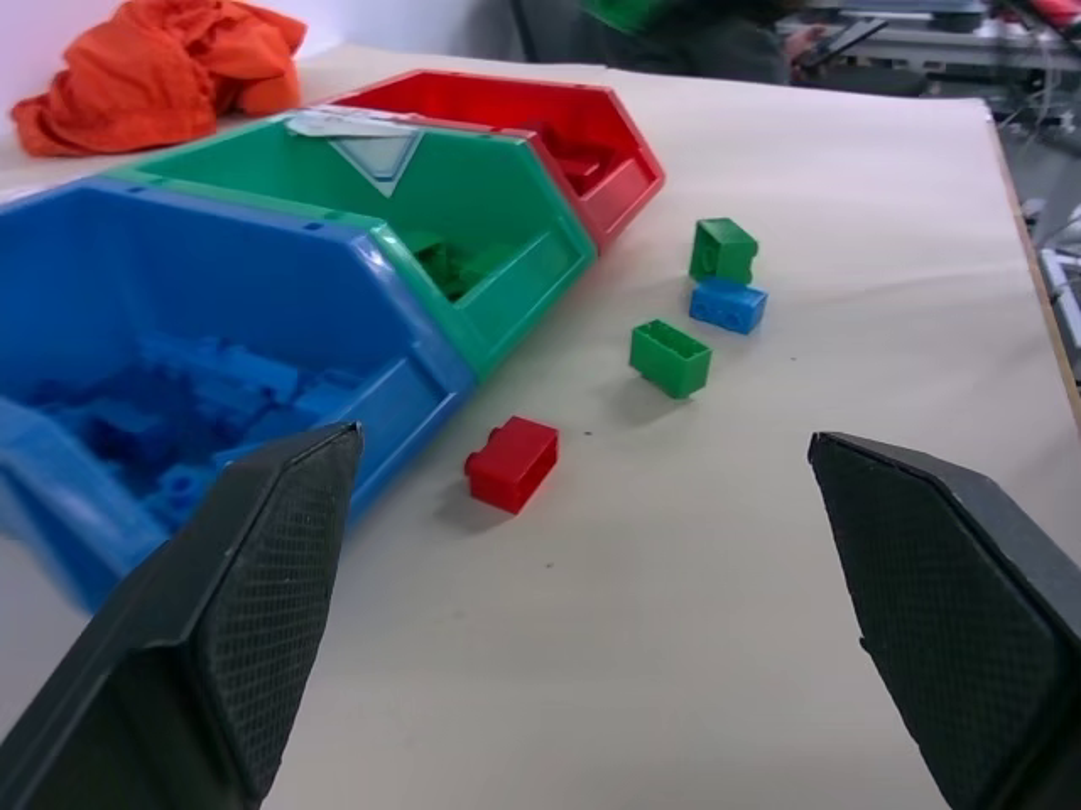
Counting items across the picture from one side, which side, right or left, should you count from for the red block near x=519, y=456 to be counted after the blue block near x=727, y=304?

right

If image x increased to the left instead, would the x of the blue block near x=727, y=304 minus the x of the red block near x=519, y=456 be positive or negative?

negative

